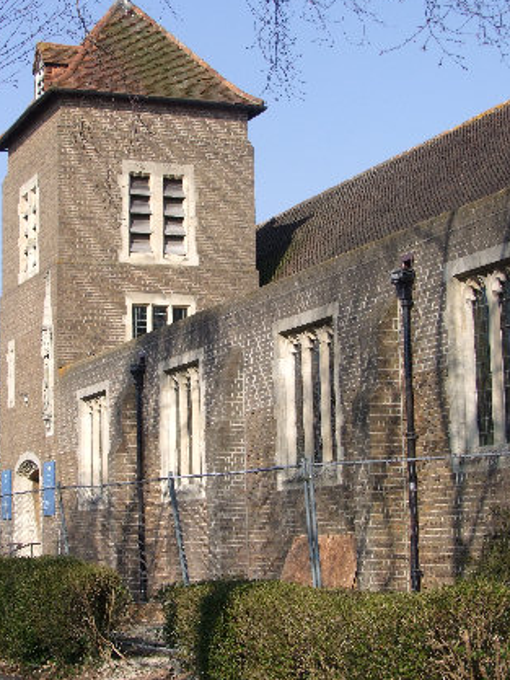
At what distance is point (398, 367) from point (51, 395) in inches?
558

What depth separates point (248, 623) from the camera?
360 inches

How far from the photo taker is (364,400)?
1620 centimetres

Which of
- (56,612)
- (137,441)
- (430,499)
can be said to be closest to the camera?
(56,612)

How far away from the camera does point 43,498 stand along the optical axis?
26.3 m

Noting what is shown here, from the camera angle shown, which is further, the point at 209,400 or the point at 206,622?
the point at 209,400

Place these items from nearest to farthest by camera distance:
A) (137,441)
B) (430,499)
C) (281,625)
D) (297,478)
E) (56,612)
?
(281,625)
(56,612)
(430,499)
(297,478)
(137,441)

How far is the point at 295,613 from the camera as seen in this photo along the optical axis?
862 centimetres

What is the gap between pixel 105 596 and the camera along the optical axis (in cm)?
1303

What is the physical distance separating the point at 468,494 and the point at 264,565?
3540 mm

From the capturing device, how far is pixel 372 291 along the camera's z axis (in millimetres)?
16498

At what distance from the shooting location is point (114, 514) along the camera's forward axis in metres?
24.8

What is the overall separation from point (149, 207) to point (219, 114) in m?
2.92

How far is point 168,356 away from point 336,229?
6.13m

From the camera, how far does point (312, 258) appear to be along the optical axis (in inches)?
1083

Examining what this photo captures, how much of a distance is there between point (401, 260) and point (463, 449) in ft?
8.19

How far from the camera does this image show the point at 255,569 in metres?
17.2

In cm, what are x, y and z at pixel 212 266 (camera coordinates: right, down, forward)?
(-98, -170, 2959)

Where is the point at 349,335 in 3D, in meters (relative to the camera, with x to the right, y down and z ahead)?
(1.25, -0.07, 16.94)

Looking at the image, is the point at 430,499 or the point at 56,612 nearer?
the point at 56,612

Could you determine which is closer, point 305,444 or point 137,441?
point 305,444

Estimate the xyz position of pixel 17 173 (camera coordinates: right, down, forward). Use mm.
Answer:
(-5927, -4140, 31601)

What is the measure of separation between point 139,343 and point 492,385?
35.1 feet
